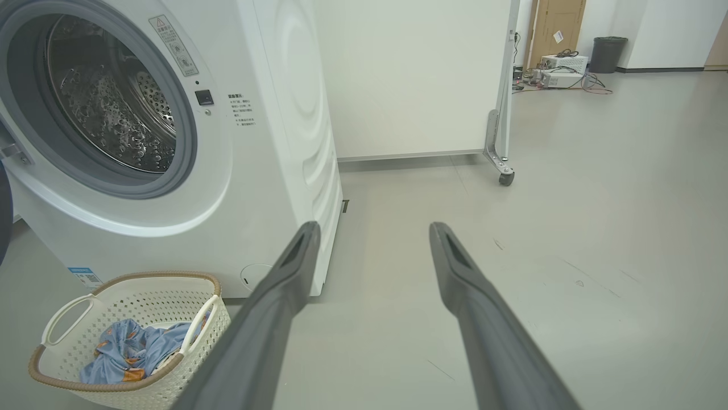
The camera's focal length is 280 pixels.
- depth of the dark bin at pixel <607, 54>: 223.8cm
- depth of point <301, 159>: 55.6cm
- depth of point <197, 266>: 59.5cm
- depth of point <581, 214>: 82.9cm
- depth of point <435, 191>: 103.0cm
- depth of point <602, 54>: 225.0cm
